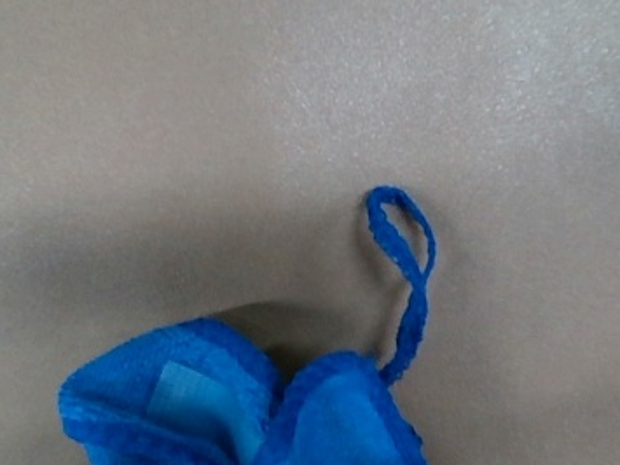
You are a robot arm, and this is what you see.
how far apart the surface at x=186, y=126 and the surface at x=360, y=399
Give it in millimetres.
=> 73
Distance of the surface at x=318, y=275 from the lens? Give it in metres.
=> 0.160
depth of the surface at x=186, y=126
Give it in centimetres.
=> 15.8
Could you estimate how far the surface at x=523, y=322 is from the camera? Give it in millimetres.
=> 158
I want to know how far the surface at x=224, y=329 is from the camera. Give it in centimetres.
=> 14.7
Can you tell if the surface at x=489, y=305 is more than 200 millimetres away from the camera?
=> No.
